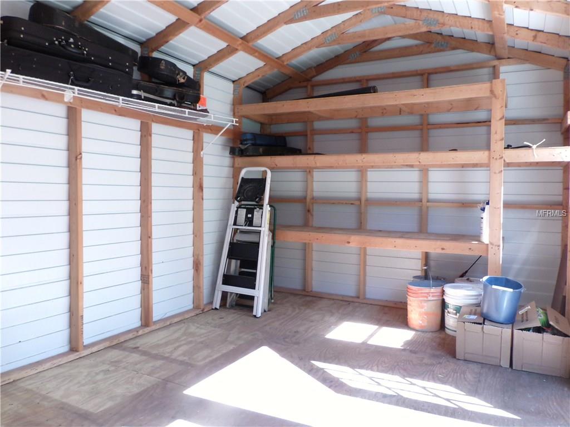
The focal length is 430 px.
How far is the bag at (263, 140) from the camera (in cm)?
423.4
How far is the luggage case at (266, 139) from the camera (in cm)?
423.4
